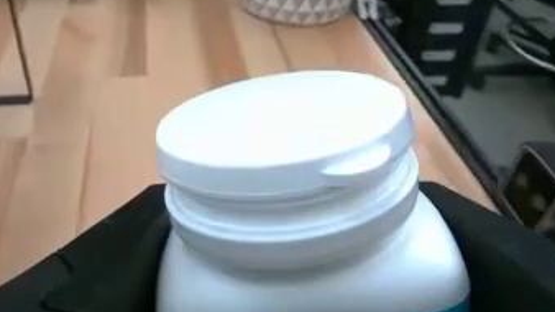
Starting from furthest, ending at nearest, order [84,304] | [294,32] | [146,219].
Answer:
[294,32], [146,219], [84,304]

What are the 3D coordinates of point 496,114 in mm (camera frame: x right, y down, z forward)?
(917, -180, 2295)

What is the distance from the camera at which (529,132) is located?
2.224 metres

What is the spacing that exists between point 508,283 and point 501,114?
2409 mm

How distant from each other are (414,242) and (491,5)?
29.98 inches

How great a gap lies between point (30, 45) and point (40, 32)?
0.028 m

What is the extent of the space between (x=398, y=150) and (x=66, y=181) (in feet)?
1.052

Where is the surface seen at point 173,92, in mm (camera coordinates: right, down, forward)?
(-90, -54, 448)

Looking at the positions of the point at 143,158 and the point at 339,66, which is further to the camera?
the point at 339,66

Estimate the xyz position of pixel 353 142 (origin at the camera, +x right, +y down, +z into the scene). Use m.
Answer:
(0.010, -0.002, 0.073)

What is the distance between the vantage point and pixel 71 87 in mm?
440

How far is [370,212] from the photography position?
0.074m

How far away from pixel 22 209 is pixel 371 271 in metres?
0.309

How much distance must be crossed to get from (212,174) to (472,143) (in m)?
0.396

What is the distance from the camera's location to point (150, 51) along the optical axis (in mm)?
500

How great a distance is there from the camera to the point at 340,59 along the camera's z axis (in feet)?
1.706

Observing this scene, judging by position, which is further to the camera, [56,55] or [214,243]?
[56,55]

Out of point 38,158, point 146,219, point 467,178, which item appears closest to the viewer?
point 146,219

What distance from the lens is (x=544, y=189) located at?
1.091 feet

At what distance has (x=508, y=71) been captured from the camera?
2.429 m

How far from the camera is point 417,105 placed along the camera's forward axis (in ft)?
1.525

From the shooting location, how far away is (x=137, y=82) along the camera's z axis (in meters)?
0.454

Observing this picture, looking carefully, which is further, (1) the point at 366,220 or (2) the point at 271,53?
(2) the point at 271,53
